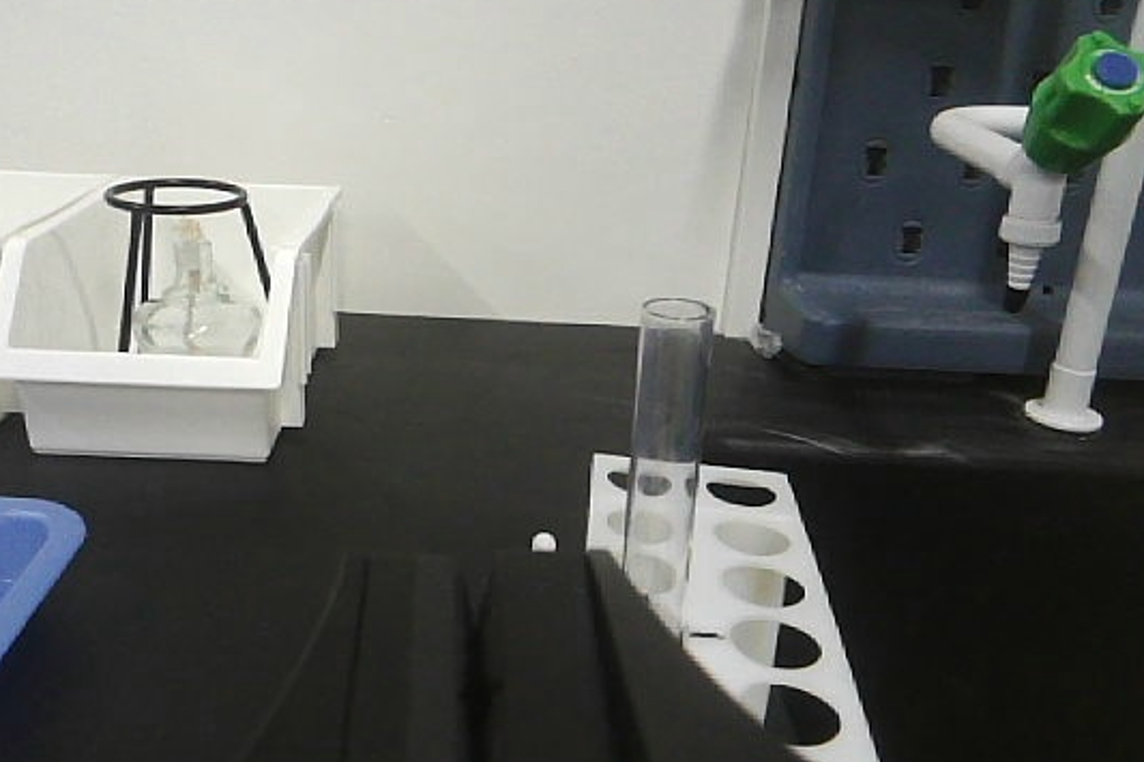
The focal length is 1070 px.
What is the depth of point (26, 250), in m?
0.564
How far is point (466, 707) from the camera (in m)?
0.087
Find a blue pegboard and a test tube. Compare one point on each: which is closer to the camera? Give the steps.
Blue pegboard: at (887, 256), depth: about 76.4 cm
Test tube: at (672, 346), depth: about 30.8 cm
Depths: 30.8 < 76.4
Closer to the camera: test tube
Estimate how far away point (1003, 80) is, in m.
0.718
